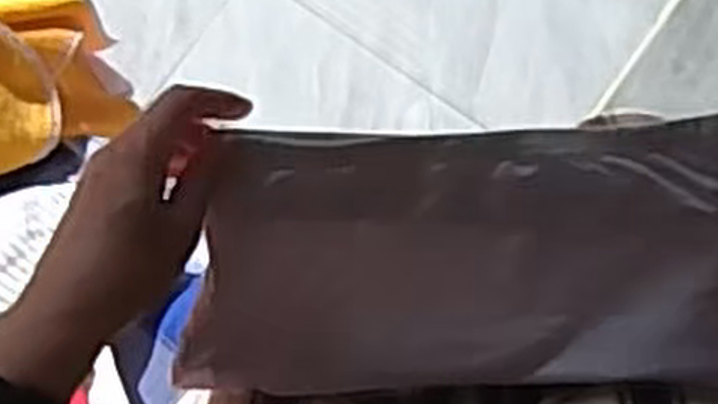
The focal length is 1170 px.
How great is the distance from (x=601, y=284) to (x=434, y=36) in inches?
28.35

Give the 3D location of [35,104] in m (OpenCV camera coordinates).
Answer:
(-0.213, -0.064, 0.778)

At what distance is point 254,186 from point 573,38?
30.32 inches

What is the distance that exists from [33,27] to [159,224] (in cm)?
30.6

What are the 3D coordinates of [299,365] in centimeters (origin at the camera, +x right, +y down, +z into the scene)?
(-3.2, 8.7, 61.7)

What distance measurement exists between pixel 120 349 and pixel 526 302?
0.244m

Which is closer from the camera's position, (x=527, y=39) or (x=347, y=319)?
(x=347, y=319)

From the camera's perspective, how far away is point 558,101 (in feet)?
4.149

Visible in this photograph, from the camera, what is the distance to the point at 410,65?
1.284 metres

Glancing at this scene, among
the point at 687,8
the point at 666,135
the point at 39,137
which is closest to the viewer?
the point at 666,135

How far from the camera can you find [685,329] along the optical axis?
613 millimetres

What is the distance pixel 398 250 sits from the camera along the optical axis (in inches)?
23.88

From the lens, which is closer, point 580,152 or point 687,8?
point 580,152

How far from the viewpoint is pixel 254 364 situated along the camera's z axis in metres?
0.618

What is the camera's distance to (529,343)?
24.31 inches

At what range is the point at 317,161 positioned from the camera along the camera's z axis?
1.942 ft

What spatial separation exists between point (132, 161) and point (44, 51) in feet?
0.952

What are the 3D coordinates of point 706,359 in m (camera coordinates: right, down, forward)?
(0.185, 0.084, 0.614)

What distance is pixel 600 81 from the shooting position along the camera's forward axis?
1269 millimetres

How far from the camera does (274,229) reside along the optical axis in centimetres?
59.6

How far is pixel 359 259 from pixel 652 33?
2.531 feet

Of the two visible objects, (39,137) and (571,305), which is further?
(39,137)

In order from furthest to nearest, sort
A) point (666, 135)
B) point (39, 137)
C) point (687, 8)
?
point (687, 8) > point (39, 137) > point (666, 135)
